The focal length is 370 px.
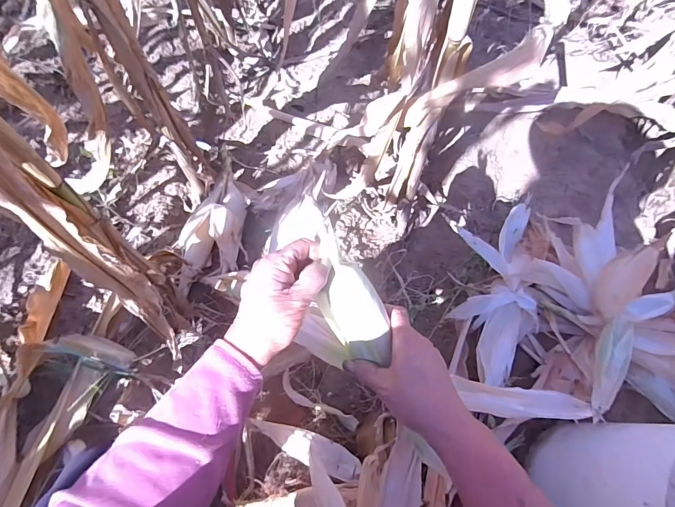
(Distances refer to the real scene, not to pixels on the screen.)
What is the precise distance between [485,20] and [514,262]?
38.61 inches

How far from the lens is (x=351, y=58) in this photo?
1.21m

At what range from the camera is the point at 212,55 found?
3.291 ft

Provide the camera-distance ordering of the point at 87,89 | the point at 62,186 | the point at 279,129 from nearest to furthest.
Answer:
1. the point at 62,186
2. the point at 87,89
3. the point at 279,129

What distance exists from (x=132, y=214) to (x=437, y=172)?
0.81 meters

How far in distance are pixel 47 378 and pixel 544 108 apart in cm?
133.7

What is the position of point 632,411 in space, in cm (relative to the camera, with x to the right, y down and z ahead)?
(60.2, 32.2, 76.0)

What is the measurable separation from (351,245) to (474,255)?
0.969ft

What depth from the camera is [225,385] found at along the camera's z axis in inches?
11.57

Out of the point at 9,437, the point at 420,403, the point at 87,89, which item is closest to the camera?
the point at 420,403

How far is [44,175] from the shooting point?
0.43 metres

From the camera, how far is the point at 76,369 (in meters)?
0.71

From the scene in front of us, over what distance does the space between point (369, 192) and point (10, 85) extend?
0.73m

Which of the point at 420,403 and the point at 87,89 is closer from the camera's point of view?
the point at 420,403

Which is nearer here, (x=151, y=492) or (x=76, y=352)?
(x=151, y=492)

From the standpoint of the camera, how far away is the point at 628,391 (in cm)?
76.5

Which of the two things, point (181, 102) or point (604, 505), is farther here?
point (181, 102)

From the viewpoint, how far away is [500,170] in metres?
1.04

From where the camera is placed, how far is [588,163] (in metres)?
1.05

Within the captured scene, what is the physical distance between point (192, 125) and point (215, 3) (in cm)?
38.7

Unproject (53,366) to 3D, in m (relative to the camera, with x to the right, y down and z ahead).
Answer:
(-0.568, 0.225, 0.745)

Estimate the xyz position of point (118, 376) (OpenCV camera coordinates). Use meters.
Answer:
(-0.446, 0.251, 0.759)

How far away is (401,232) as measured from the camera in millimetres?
947
